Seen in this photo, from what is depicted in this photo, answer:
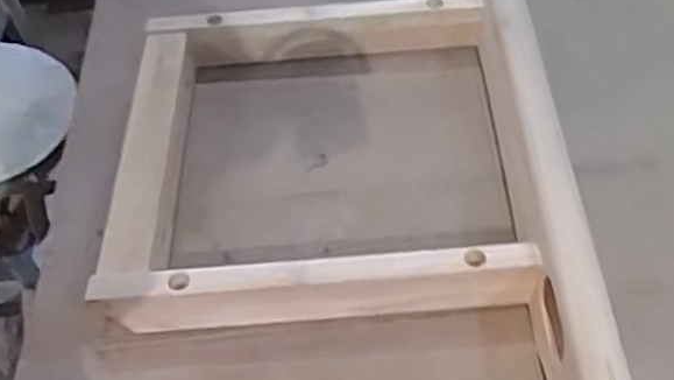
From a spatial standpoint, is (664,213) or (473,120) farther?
(473,120)

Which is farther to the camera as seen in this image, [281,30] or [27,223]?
[27,223]

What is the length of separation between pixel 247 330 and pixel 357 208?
5.07 inches

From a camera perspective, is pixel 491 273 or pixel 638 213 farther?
pixel 638 213

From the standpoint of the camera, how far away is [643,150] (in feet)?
1.928

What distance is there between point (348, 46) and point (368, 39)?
20mm

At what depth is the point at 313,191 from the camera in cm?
62.1

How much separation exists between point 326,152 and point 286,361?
7.46 inches

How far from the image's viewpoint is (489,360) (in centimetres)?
50.1

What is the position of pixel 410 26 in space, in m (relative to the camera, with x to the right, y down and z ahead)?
(0.065, -0.144, 0.683)

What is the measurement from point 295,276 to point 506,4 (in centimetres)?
27.5

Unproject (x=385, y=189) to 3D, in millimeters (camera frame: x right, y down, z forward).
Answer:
(39, -1, 609)

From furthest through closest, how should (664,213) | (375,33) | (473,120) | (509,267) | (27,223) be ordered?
(27,223) > (375,33) > (473,120) > (664,213) > (509,267)

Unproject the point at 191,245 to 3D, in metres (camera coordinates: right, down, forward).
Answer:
(-0.110, 0.042, 0.606)

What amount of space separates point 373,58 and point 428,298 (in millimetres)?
273

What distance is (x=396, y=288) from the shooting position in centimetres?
51.1

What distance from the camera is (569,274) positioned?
1.532 ft

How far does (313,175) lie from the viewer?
63.0cm

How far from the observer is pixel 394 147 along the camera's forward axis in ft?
2.074

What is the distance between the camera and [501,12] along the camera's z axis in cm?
60.7

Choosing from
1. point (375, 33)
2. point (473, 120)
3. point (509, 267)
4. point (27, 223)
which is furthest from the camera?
point (27, 223)

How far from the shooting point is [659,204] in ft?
1.857
